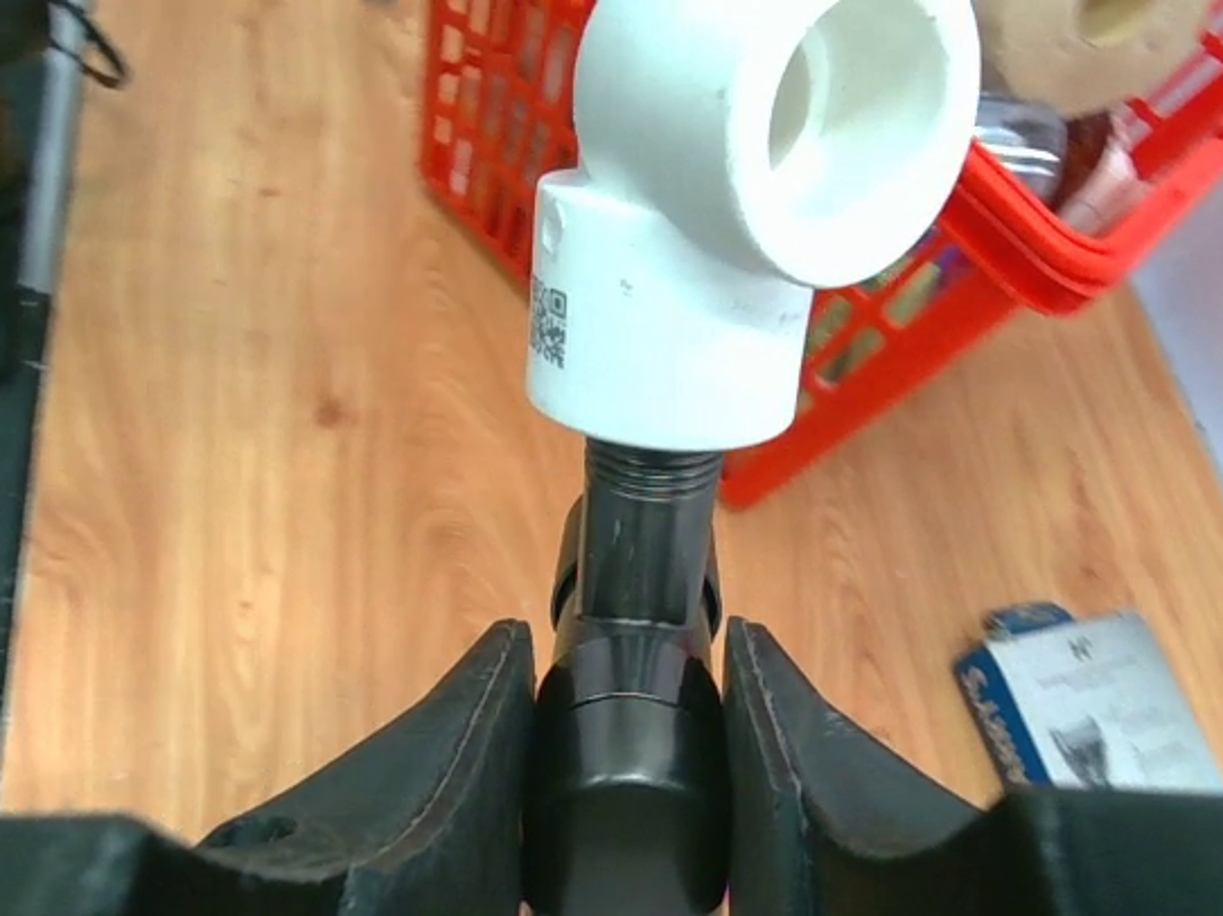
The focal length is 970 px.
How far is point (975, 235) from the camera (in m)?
0.292
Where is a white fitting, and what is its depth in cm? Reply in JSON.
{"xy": [723, 77], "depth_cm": 9.4}
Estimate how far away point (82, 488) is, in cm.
38.6
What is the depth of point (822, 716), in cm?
10.5
